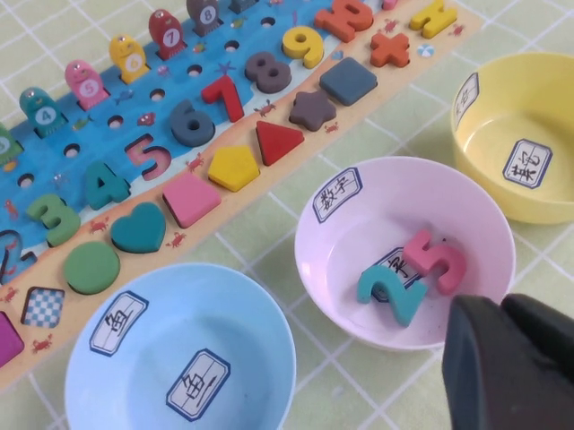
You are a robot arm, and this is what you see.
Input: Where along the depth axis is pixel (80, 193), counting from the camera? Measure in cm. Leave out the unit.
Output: 39.3
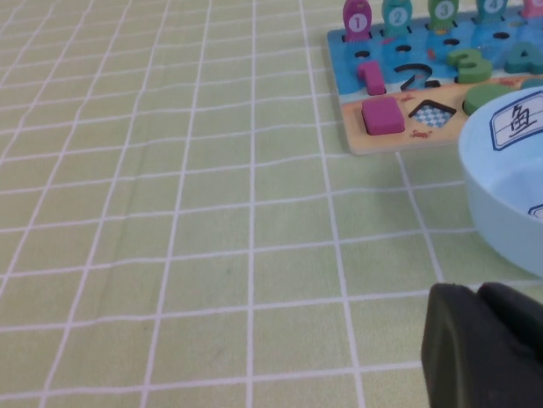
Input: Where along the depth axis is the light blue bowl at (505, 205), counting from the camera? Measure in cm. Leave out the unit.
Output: 23.3
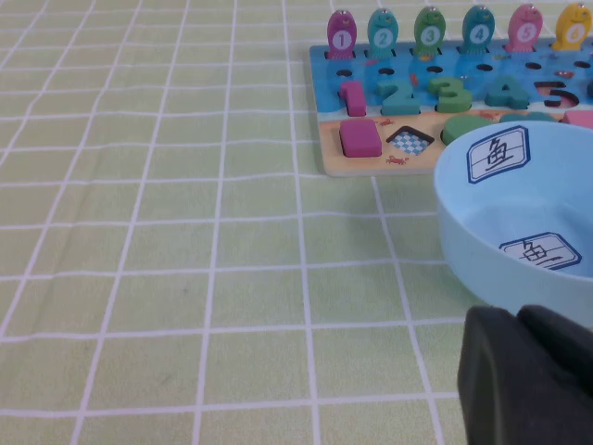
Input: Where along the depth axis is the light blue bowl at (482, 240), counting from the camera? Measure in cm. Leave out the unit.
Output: 23.7
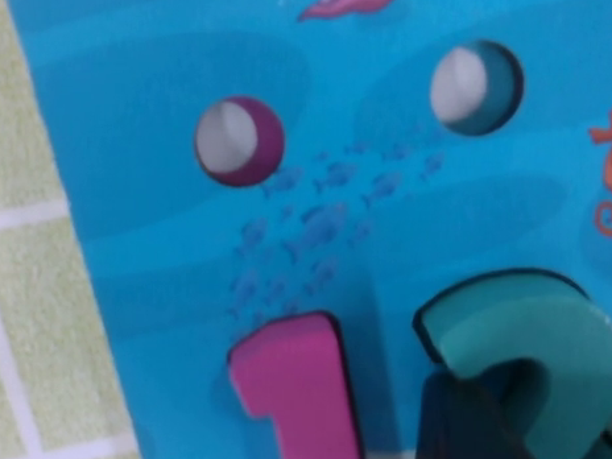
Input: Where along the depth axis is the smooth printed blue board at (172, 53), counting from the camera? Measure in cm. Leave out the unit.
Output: 10.9
